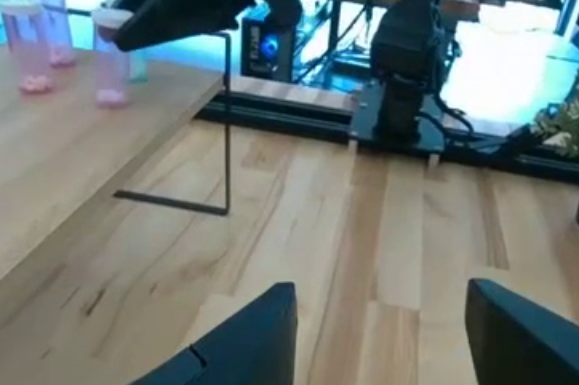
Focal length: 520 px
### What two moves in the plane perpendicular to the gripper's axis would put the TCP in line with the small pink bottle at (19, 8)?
left: 8.8 inches / up: 2.7 inches

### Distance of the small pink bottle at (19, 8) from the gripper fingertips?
~14.3 inches

